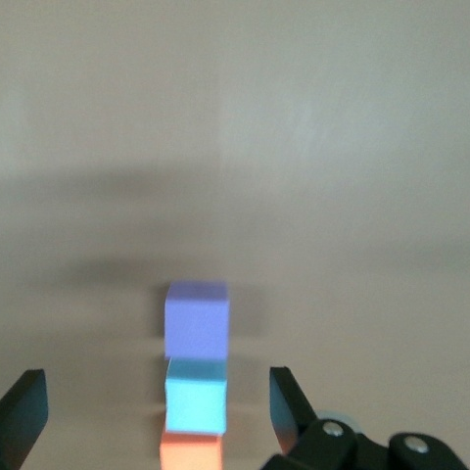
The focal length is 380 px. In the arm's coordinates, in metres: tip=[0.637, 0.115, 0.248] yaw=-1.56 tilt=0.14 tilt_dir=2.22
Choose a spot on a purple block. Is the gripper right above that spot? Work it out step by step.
Purple block: pixel (197, 304)
Where the gripper would land: (197, 246)
Error right in the image ~ 0.004 m
Error up in the image ~ -0.046 m
Image right, in the arm's axes = (cos(yaw), sin(yaw)) = (cos(-1.56), sin(-1.56)) = (0.011, -1.000)
Image up, in the arm's axes = (-sin(yaw), cos(yaw)) = (1.000, 0.011)
Move = error right * image right + error up * image up = 0.004 * (0.011, -1.000) + (-0.046) * (1.000, 0.011) = (-0.046, -0.005) m
New position = tip + move = (0.637, 0.115) + (-0.046, -0.005) = (0.591, 0.110) m
Length of the move = sqrt((-0.046)**2 + (-0.005)**2) = 0.046 m
Lined up (within 0.02 m)? 0.046 >= 0.02, so no
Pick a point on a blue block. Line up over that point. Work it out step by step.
Blue block: pixel (195, 382)
Where the gripper would land: (197, 246)
Error right in the image ~ 0.001 m
Error up in the image ~ -0.131 m
Image right, in the arm's axes = (cos(yaw), sin(yaw)) = (cos(-1.56), sin(-1.56)) = (0.011, -1.000)
Image up, in the arm's axes = (-sin(yaw), cos(yaw)) = (1.000, 0.011)
Move = error right * image right + error up * image up = 0.001 * (0.011, -1.000) + (-0.131) * (1.000, 0.011) = (-0.131, -0.002) m
New position = tip + move = (0.637, 0.115) + (-0.131, -0.002) = (0.506, 0.113) m
Length of the move = sqrt((-0.131)**2 + (-0.002)**2) = 0.131 m
Already lined up (within 0.02 m)? 0.131 >= 0.02, so no
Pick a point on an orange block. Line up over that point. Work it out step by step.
Orange block: pixel (182, 450)
Where the gripper would land: (197, 246)
Error right in the image ~ -0.012 m
Error up in the image ~ -0.210 m
Image right, in the arm's axes = (cos(yaw), sin(yaw)) = (cos(-1.56), sin(-1.56)) = (0.011, -1.000)
Image up, in the arm's axes = (-sin(yaw), cos(yaw)) = (1.000, 0.011)
Move = error right * image right + error up * image up = -0.012 * (0.011, -1.000) + (-0.210) * (1.000, 0.011) = (-0.210, 0.010) m
New position = tip + move = (0.637, 0.115) + (-0.210, 0.010) = (0.427, 0.125) m
Length of the move = sqrt((-0.210)**2 + 0.010**2) = 0.210 m
Already lined up (within 0.02 m)? 0.210 >= 0.02, so no
